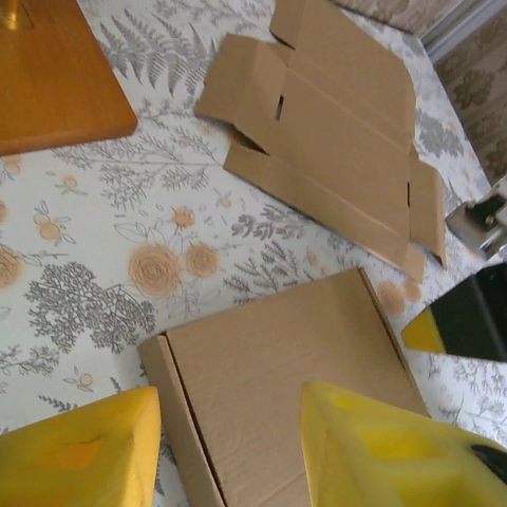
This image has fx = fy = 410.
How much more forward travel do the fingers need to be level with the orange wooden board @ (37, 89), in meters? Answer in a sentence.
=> To be level with the orange wooden board @ (37, 89), the gripper must still advance 0.247 m.
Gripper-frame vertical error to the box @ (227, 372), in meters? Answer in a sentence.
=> The up/down move of the end effector in its own frame that lines it up with the box @ (227, 372) is 0.109 m down.
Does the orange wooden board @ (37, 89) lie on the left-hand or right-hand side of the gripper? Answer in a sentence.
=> The orange wooden board @ (37, 89) is positioned to the gripper's left.
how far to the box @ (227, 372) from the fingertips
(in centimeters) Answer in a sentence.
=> The gap from the gripper tips to the box @ (227, 372) is around 17.2 cm.
